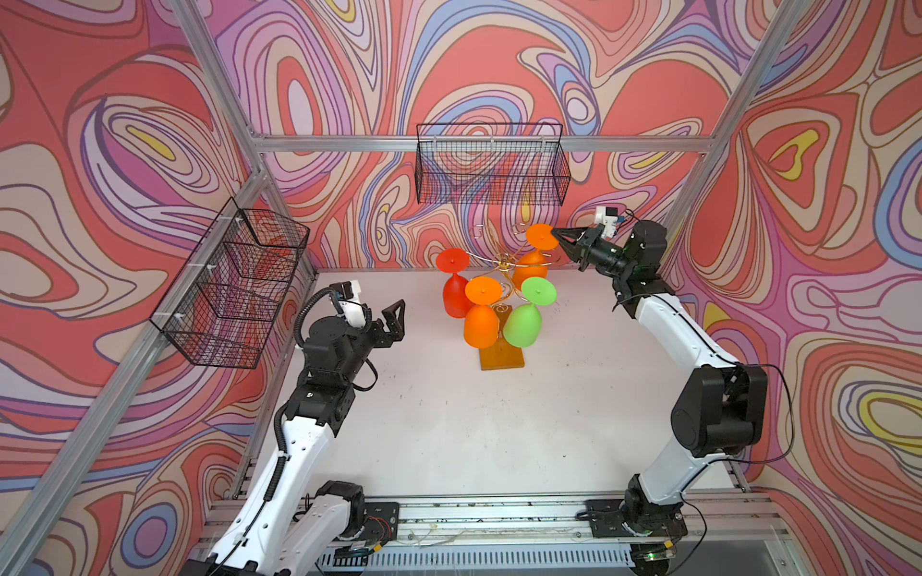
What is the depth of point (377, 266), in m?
1.272
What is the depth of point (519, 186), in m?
1.055
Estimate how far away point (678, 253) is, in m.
1.122
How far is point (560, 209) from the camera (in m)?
1.128
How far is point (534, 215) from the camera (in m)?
1.138
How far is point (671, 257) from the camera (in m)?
1.162
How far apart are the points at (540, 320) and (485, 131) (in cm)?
52.9
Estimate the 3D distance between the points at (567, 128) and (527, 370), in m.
0.664
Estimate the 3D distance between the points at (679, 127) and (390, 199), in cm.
82.0
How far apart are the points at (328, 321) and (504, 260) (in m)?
0.412
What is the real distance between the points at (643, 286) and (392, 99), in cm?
72.9
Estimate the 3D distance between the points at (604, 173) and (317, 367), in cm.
93.3
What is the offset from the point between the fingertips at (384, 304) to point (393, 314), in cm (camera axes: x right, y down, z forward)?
3.7, 1.9, -9.0
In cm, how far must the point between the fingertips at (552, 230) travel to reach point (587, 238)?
9.9
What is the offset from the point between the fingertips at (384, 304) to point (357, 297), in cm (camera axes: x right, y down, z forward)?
-2.4, -1.2, -10.6
